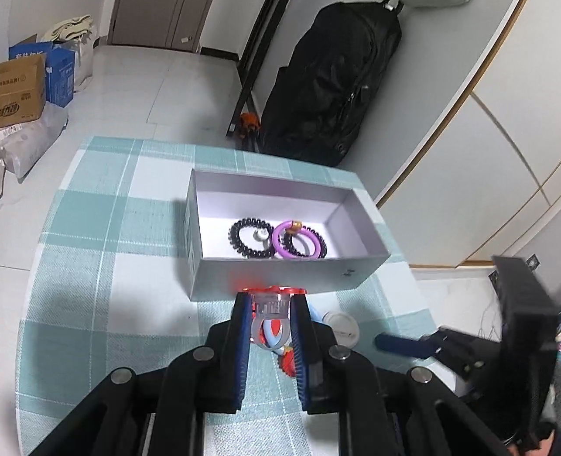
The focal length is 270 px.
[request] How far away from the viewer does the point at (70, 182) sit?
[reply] I'd estimate 223 millimetres.
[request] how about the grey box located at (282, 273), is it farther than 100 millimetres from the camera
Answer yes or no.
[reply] Yes.
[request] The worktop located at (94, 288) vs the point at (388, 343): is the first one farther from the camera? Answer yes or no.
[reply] No.
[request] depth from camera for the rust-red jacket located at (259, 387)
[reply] This image doesn't seem to have a rust-red jacket in it.
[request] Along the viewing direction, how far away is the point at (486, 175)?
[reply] Depth: 542 millimetres.
